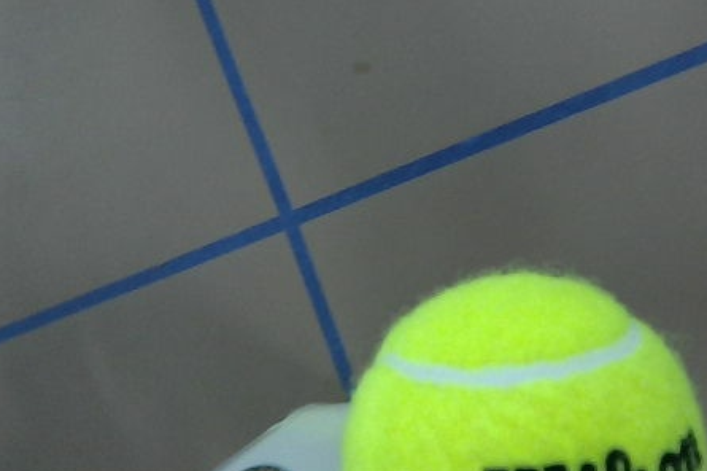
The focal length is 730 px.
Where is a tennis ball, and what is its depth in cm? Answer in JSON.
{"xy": [518, 404], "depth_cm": 13.6}
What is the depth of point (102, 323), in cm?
48.2
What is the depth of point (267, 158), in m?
0.45
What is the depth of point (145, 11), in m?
0.47
